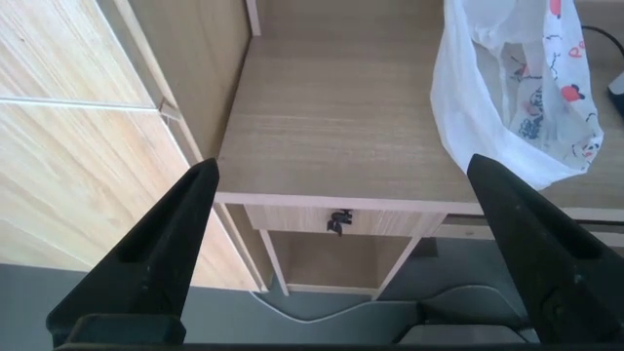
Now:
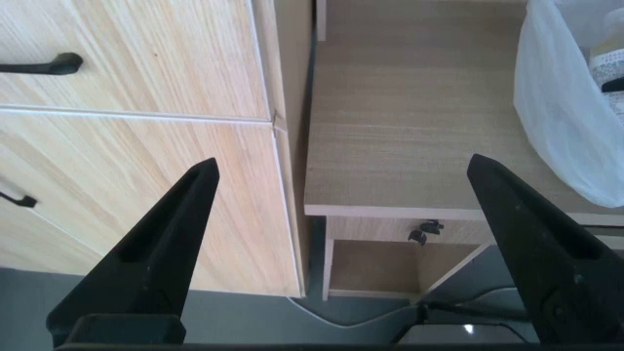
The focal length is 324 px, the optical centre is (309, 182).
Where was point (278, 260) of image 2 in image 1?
[222, 252]
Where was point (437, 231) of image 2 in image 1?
[348, 221]
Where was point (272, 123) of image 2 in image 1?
[158, 110]
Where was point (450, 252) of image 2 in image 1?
[395, 246]
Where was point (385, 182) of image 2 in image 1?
[292, 171]
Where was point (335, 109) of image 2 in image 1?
[257, 101]
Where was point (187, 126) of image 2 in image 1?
[81, 112]
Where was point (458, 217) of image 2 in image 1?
[361, 206]
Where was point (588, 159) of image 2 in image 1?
[478, 148]
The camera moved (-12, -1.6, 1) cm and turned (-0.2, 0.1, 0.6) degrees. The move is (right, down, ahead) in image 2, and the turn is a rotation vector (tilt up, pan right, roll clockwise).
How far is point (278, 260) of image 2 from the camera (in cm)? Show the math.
Same point in image 1: (222, 252)
Lens distortion: small
Without the rotation = (222, 252) rotated by (0.2, -0.1, -0.6) degrees = (222, 252)
Disparity in x = 222 - 278 = -56 px
Pixels from centre = 222 - 309 = -87 px
Depth = (focal length * move right - pixels from centre * move ahead) / disparity = (324 * (-12) - (-87) * 1) / (-56) = (-3888 - (-87)) / (-56) = -3801 / (-56) = 67.9 cm
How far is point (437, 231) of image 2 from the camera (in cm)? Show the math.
Same point in image 1: (348, 221)
Lens distortion: small
Without the rotation = (348, 221) rotated by (0.2, -0.1, -0.6) degrees = (348, 219)
Disparity in x = 348 - 437 = -89 px
Pixels from centre = 348 - 309 = 39 px
Depth = (focal length * move right - pixels from centre * move ahead) / disparity = (324 * (-12) - 39 * 1) / (-89) = (-3888 - 39) / (-89) = -3927 / (-89) = 44.1 cm
